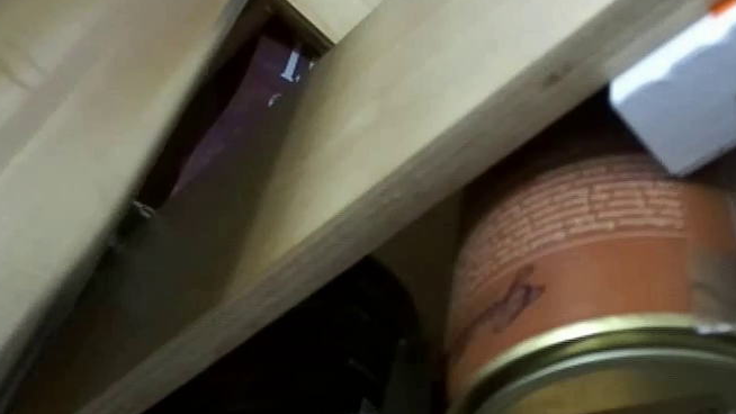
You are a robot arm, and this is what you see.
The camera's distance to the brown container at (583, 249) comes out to 139 millimetres.
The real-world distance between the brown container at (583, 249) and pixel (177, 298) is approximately 126 millimetres.
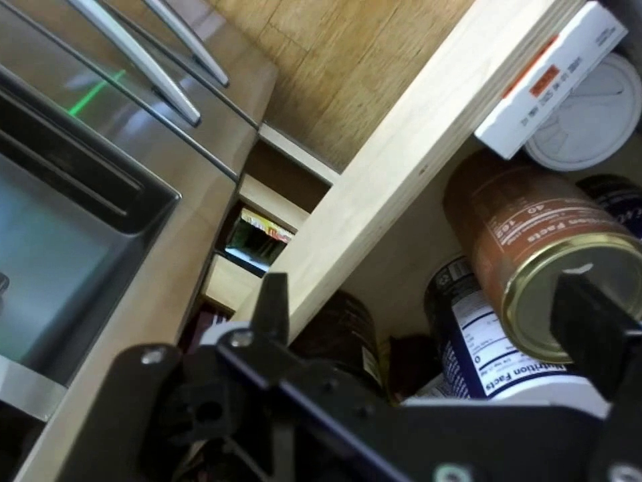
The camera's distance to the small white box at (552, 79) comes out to 219 millimetres.
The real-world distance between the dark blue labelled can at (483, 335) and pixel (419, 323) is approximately 110 millimetres.
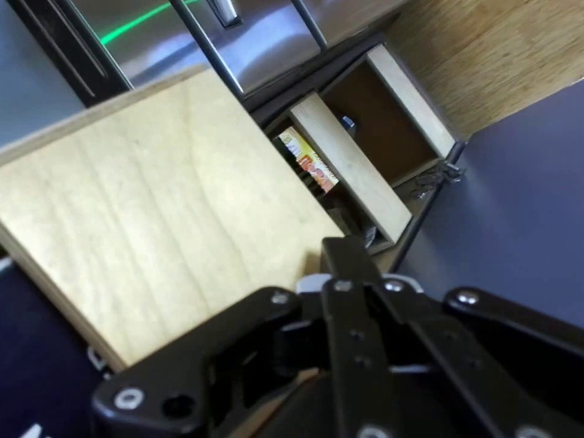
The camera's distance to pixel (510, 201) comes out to 823 millimetres.
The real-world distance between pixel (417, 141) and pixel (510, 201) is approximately 402 millimetres.
